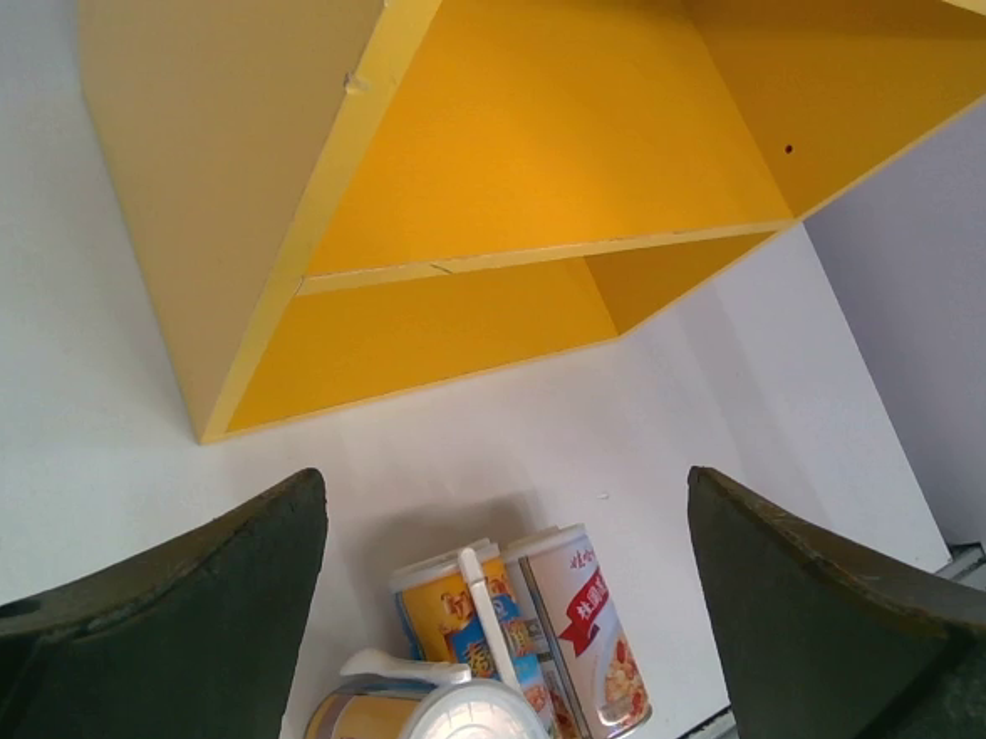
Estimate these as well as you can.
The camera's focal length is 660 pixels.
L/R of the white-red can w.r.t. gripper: right
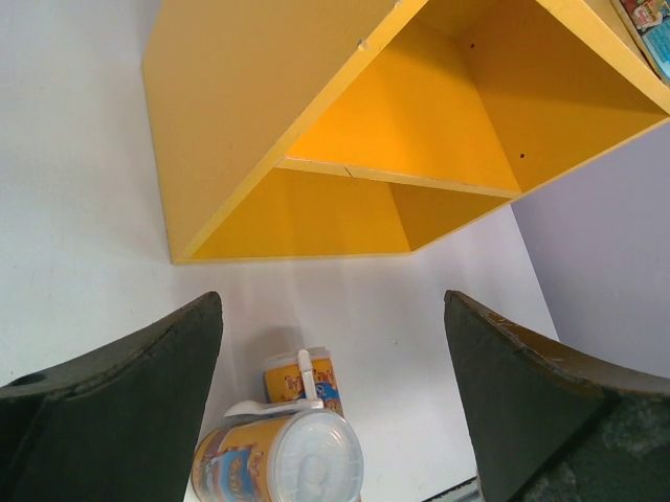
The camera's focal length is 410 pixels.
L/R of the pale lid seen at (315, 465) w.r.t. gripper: left
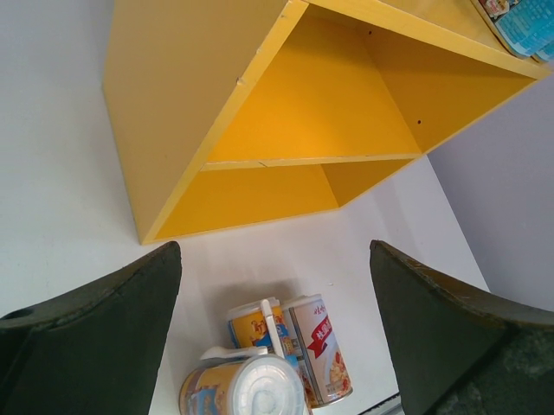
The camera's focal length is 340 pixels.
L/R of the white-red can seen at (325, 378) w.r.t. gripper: right
